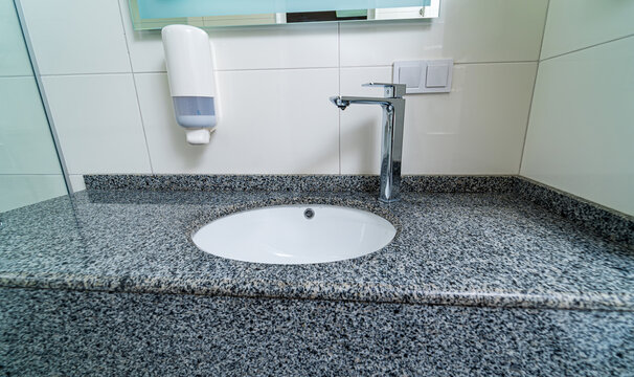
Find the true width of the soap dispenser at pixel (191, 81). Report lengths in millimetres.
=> 109
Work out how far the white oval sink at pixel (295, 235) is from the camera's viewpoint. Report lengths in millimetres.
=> 761
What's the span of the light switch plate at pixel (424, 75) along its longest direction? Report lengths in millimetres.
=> 144
